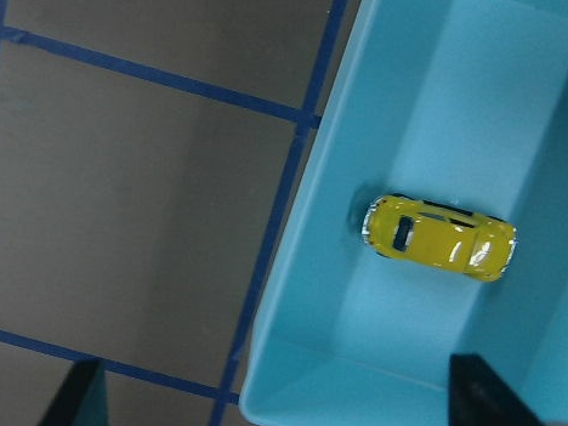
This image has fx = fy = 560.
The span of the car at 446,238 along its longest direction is 11 cm.
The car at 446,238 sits 40 cm from the camera.
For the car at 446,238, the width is 5 cm.
